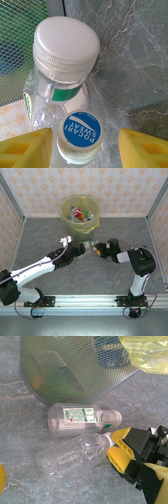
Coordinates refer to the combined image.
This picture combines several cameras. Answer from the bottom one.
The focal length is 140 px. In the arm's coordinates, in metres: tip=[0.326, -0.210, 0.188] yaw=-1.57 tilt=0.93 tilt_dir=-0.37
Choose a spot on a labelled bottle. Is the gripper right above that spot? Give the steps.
Labelled bottle: at (76, 419)
Going straight down, the gripper lands at: (29, 474)
Offset right in the image: about 0.063 m
Offset up in the image: about 0.092 m
Image right, in the arm's axes = (cos(yaw), sin(yaw)) = (cos(-1.57), sin(-1.57)) = (0.001, -1.000)
Image up, in the arm's axes = (-sin(yaw), cos(yaw)) = (1.000, 0.001)
Move = offset right * image right + offset up * image up = 0.063 * (0.001, -1.000) + 0.092 * (1.000, 0.001) = (0.092, -0.063) m
New position = tip + move = (0.326, -0.210) + (0.092, -0.063) = (0.418, -0.273) m
Length of the move = sqrt(0.092^2 + (-0.063)^2) = 0.112 m
Lined up (within 0.02 m)? 0.112 >= 0.02, so no
